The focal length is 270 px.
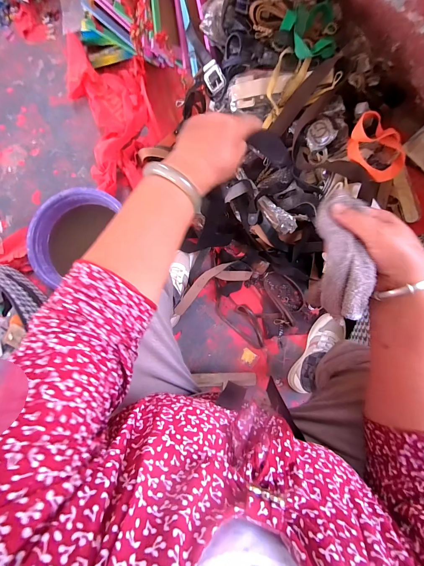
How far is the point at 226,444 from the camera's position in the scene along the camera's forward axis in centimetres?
25.9

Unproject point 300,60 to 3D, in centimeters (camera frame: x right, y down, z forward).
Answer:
(22.0, -55.2, 66.9)

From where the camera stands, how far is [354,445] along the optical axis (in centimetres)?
35.4

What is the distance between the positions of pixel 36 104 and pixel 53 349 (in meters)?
1.057

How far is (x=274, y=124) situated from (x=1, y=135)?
0.894 meters

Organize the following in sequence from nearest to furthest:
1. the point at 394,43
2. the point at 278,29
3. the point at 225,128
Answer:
the point at 225,128 → the point at 278,29 → the point at 394,43

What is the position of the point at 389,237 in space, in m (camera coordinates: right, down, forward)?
(0.171, -0.044, 0.259)

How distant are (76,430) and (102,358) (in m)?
0.066

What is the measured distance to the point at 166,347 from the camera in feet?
1.354

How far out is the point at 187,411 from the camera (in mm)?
276

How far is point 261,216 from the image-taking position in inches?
27.69

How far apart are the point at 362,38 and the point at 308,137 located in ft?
1.319

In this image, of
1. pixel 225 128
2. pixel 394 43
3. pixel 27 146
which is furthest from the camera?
pixel 27 146

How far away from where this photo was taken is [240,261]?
0.772 m

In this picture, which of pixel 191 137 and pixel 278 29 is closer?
pixel 191 137

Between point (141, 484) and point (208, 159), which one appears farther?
point (208, 159)

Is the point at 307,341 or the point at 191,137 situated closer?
the point at 191,137

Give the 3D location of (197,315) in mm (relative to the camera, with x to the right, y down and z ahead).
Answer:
(-44, 97, 815)

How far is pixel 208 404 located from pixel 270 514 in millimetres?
125

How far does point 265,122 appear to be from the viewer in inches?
27.89

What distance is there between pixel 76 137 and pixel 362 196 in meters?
0.884

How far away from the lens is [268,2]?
0.640 meters

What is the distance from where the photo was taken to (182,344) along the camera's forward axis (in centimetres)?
81.9
